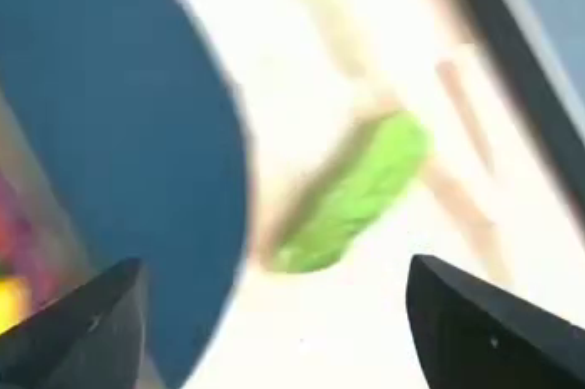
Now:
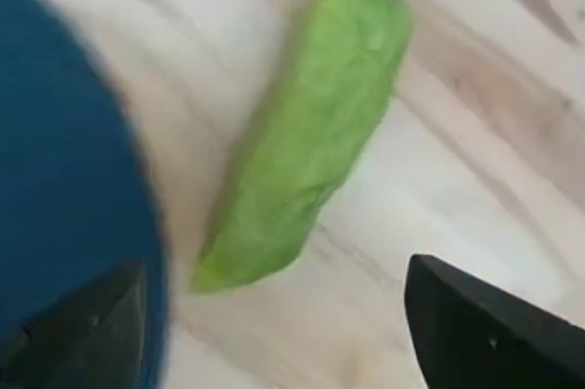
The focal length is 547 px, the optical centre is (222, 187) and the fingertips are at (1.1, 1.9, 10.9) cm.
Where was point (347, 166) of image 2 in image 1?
[379, 212]
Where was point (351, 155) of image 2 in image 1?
[381, 206]
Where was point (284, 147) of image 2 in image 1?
[344, 195]
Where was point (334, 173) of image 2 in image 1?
[371, 213]
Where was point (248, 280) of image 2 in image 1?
[304, 271]
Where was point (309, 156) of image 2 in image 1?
[358, 201]
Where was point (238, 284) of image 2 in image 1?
[297, 272]
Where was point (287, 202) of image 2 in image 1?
[339, 225]
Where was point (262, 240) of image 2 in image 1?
[318, 247]
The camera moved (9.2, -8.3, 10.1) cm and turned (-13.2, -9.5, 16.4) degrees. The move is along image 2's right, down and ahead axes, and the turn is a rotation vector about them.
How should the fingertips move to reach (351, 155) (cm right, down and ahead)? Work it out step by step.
Same point in image 1: (381, 206)
Lens distortion: small
With the camera's turn undone = (381, 206) rotated by (13.2, 9.5, -16.4) degrees = (471, 12)
Disparity in y = 12 - 155 = -143 px
Pixels from centre = 12 - 187 = -175 px
Depth = (focal length * move down - pixels from centre * move ahead) / disparity = (547 * (-8.3) - (-175) * 10.1) / (-143) = (-4540.1 - (-1767.5)) / (-143) = -2772.6 / (-143) = 19.4 cm
Right of the camera = (x - centre x) * depth / focal length = (351 - 222) * 19.4 / 547 = 4.6 cm
Down from the camera = (y - centre y) * depth / focal length = (155 - 187) * 19.4 / 547 = -1.1 cm
From the fingertips = (right, down, depth) - fingertips = (4.6, -1.1, 19.4) - (1.1, 1.9, 10.9) = (3.5, -3.0, 8.5) cm
Would the fingertips close on that exact spot? no
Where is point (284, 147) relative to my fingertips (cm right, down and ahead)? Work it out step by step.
Same point in image 1: (344, 195)
Lens distortion: small
With the camera's turn undone = (344, 195) rotated by (13.2, 9.5, -16.4) degrees = (427, 13)
Disparity in x = 427 - 284 = 143 px
Pixels from centre = 427 - 222 = 205 px
Depth = (focal length * move right - pixels from centre * move ahead) / disparity = (547 * 9.2 - 205 * 10.1) / 143 = (5032.4 - 2070.5) / 143 = 2961.9 / 143 = 20.7 cm
Right of the camera = (x - centre x) * depth / focal length = (284 - 222) * 20.7 / 547 = 2.3 cm
Down from the camera = (y - centre y) * depth / focal length = (147 - 187) * 20.7 / 547 = -1.5 cm
From the fingertips = (right, down, depth) - fingertips = (2.3, -1.5, 20.7) - (1.1, 1.9, 10.9) = (1.2, -3.4, 9.8) cm
Would the fingertips close on that exact spot? no
